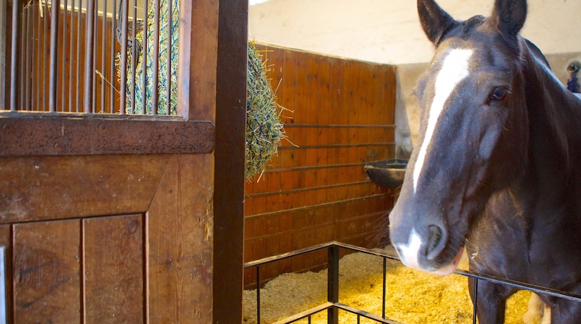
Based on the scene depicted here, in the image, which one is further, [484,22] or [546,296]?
[546,296]

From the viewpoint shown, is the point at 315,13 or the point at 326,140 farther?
the point at 315,13

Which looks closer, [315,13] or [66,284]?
[66,284]

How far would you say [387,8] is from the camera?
5.13 meters

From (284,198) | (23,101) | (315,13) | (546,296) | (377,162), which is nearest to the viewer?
(546,296)

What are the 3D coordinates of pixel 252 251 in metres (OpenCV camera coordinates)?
(-0.29, 0.70, 3.32)

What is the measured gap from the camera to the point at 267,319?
2.78 metres

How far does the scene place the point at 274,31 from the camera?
6.83 metres

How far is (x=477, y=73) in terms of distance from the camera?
41.8 inches

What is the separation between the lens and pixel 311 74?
3743 millimetres

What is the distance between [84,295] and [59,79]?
1.94m

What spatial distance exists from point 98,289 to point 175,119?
1.13 feet

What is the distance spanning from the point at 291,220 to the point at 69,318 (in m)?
2.91

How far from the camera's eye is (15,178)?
71 cm

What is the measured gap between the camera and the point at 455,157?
1020 millimetres

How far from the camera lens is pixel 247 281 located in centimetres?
320

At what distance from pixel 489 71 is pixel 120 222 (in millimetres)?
945

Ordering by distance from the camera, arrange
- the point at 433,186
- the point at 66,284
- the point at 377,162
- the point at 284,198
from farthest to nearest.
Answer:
the point at 377,162
the point at 284,198
the point at 433,186
the point at 66,284

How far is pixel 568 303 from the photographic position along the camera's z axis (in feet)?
4.90

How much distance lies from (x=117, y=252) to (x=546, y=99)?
1.33 meters

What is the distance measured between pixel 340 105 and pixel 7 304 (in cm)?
355

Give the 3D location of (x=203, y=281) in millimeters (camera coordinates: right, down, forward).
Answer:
(-182, 251, 898)

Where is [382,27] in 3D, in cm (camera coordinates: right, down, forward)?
(115, -168, 517)
